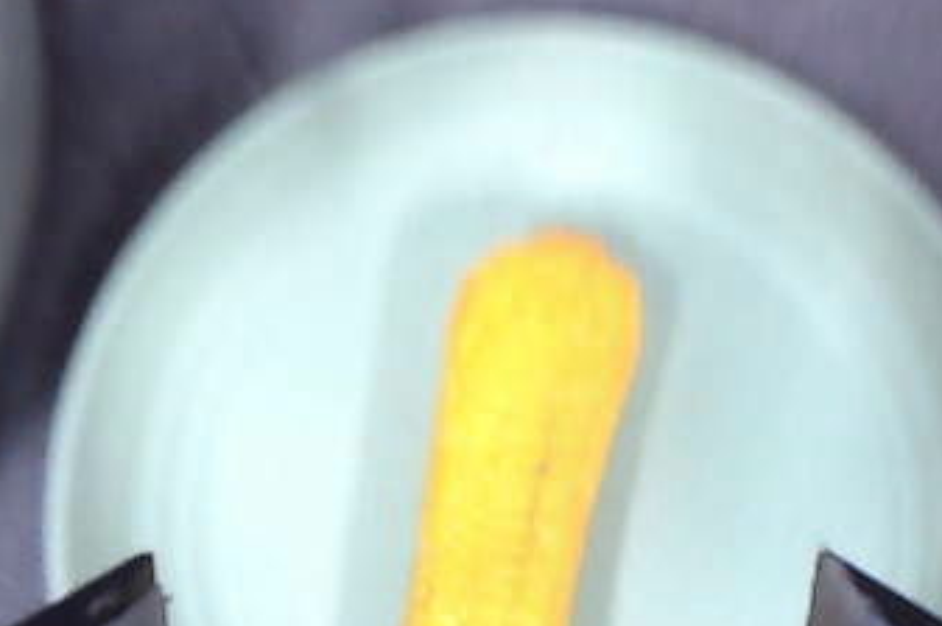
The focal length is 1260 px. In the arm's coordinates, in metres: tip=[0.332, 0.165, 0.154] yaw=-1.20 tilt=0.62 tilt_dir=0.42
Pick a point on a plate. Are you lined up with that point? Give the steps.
Plate: pixel (834, 373)
Where the gripper would land, going straight down: (504, 616)
Gap right in the image ≈ 0.071 m
Gap up in the image ≈ 0.054 m
Image right, in the arm's axes = (cos(yaw), sin(yaw)) = (cos(-1.20), sin(-1.20)) = (0.362, -0.932)
Image up, in the arm's axes = (-sin(yaw), cos(yaw)) = (0.932, 0.362)
Move = gap right * image right + gap up * image up = 0.071 * (0.362, -0.932) + 0.054 * (0.932, 0.362) = (0.076, -0.047) m
Target = tip + move = (0.332, 0.165) + (0.076, -0.047) = (0.408, 0.118) m
Length of the move = sqrt(0.076^2 + (-0.047)^2) = 0.089 m
Lined up (within 0.02 m)? 0.089 >= 0.02, so no
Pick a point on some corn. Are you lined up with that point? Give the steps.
Corn: pixel (510, 560)
Where the gripper would land, going straight down: (504, 616)
Gap right in the image ≈ 0.001 m
Gap up in the image ≈ 0.010 m
Image right, in the arm's axes = (cos(yaw), sin(yaw)) = (cos(-1.20), sin(-1.20)) = (0.362, -0.932)
Image up, in the arm's axes = (-sin(yaw), cos(yaw)) = (0.932, 0.362)
Move = gap right * image right + gap up * image up = 0.001 * (0.362, -0.932) + 0.010 * (0.932, 0.362) = (0.010, 0.003) m
Target = tip + move = (0.332, 0.165) + (0.010, 0.003) = (0.342, 0.168) m
Length of the move = sqrt(0.010^2 + 0.003^2) = 0.010 m
Lined up (within 0.02 m)? 0.010 < 0.02, so yes
